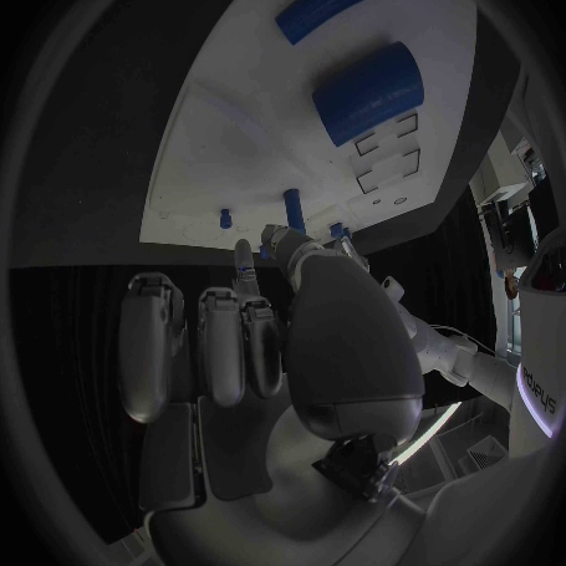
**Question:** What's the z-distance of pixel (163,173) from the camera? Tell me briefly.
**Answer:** Pixel (163,173) lies at roughly 9.8 cm from the camera.

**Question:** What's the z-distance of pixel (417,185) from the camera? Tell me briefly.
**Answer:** Pixel (417,185) lies at roughly 18.9 cm from the camera.

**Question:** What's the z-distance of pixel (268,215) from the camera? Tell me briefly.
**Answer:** Pixel (268,215) lies at roughly 21.1 cm from the camera.

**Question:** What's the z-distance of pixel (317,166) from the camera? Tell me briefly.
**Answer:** Pixel (317,166) lies at roughly 15.3 cm from the camera.

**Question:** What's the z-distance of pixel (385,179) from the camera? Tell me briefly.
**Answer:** Pixel (385,179) lies at roughly 15.4 cm from the camera.

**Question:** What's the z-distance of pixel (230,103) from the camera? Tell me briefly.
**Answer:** Pixel (230,103) lies at roughly 8.0 cm from the camera.

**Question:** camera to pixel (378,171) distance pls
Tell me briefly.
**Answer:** The range from the camera to pixel (378,171) is 13.9 cm.

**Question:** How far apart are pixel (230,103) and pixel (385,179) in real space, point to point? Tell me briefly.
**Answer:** Between pixel (230,103) and pixel (385,179), the distance is 16.5 cm.

